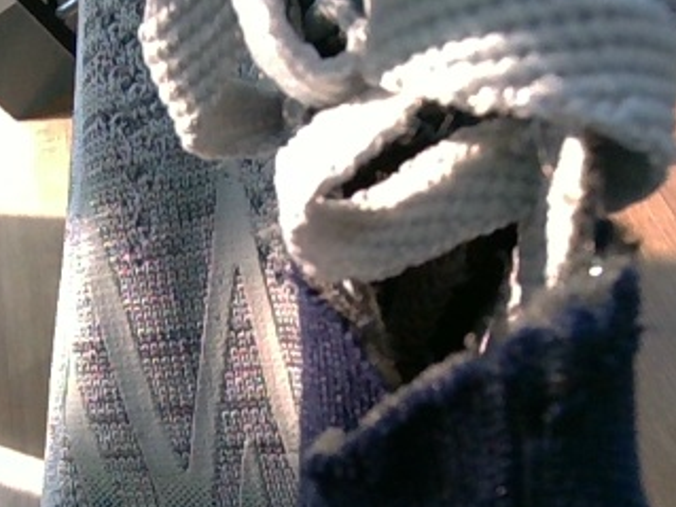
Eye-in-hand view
### What's the distance from my viewpoint to the spot at <384, 119>? [centimeters] A rough figure will do.
About 7 cm.

### Point to the grey knit sneaker, then give the depth in centimeters.
<168, 416>, 12 cm

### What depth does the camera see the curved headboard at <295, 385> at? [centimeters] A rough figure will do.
There isn't a curved headboard in this view.

### Where along the depth axis is the spot at <111, 283>, counting from the camera? [centimeters] A rough figure will do.
About 13 cm.

